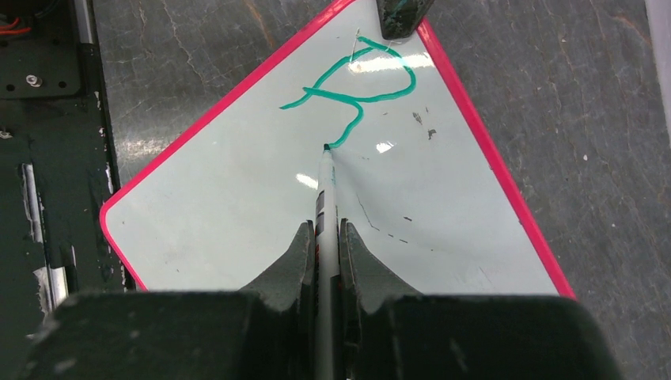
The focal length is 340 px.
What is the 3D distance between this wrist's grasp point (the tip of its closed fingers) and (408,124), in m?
0.072

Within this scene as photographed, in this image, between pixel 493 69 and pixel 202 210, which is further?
pixel 493 69

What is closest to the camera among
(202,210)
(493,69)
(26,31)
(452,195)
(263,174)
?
(452,195)

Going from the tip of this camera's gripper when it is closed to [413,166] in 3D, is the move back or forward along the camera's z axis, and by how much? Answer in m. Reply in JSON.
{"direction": "forward", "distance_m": 0.036}

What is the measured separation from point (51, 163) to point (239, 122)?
0.754 ft

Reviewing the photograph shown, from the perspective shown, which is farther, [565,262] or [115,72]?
[565,262]

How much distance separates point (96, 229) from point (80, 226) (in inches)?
0.55

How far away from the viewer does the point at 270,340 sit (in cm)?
3.7

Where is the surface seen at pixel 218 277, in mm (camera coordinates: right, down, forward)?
(-84, 63, 250)

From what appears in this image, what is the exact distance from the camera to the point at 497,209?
0.177m

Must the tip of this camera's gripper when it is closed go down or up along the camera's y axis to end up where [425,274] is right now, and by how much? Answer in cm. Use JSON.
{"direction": "down", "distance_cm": 3.2}

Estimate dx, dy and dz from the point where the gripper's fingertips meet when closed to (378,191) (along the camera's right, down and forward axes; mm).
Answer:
(27, -16, 47)

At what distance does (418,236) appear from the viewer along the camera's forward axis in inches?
7.69

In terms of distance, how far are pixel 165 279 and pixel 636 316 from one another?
0.574 m

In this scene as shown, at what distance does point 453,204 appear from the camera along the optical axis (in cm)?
18.4

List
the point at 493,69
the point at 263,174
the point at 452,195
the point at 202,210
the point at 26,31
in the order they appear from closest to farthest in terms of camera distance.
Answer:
the point at 452,195
the point at 263,174
the point at 202,210
the point at 26,31
the point at 493,69

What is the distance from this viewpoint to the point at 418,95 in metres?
0.171

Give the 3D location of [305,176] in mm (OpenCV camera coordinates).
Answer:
(-17, -9, 207)

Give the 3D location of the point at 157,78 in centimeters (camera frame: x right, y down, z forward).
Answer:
(-17.6, -11.2, 33.9)

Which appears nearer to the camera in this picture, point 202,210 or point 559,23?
point 202,210

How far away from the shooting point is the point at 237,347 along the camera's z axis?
30 mm

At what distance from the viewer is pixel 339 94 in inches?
7.29

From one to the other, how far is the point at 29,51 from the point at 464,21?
457 mm

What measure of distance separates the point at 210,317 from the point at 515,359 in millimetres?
28

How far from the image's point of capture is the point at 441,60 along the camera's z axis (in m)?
0.160

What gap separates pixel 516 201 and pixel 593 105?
400 millimetres

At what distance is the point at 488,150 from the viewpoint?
0.169 m
